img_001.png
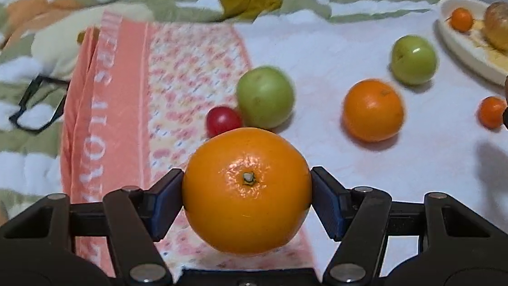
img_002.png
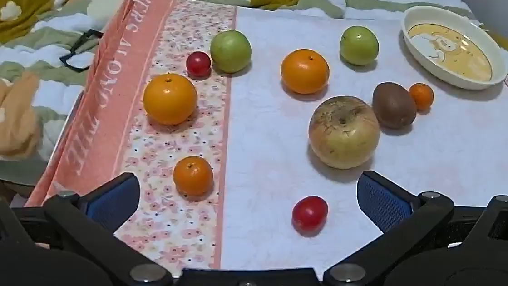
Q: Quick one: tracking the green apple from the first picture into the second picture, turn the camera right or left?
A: left
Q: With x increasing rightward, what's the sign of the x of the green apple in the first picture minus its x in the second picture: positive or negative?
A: positive
